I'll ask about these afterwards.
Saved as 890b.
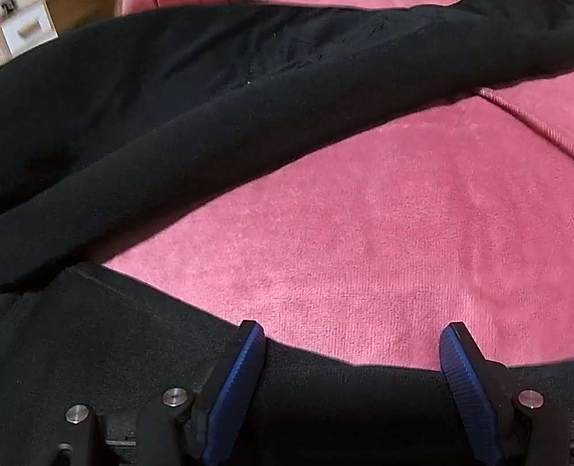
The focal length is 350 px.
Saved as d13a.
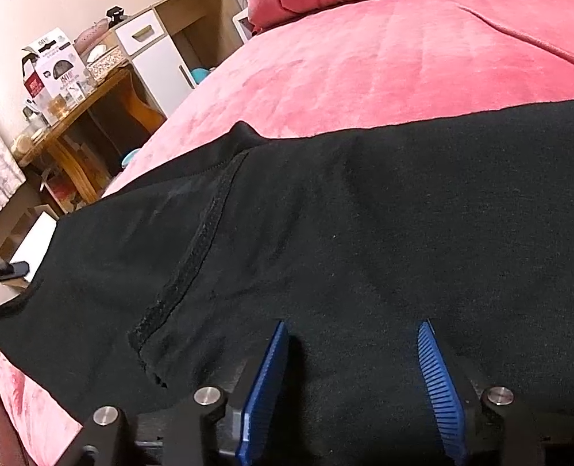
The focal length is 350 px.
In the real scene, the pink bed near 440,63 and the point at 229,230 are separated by 24 centimetres, point to point.
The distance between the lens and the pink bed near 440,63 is 27 centimetres.
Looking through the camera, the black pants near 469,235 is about 12 centimetres away.
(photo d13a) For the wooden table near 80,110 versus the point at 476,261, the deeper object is the wooden table near 80,110.
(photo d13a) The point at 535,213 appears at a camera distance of 11 centimetres.
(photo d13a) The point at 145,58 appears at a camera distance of 138 centimetres.
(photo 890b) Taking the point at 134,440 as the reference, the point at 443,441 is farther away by 2 centimetres.
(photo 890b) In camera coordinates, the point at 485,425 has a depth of 6 centimetres.
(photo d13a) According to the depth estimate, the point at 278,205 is 17 centimetres from the camera.
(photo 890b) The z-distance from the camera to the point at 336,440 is 10 centimetres.
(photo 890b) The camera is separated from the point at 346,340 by 13 centimetres.
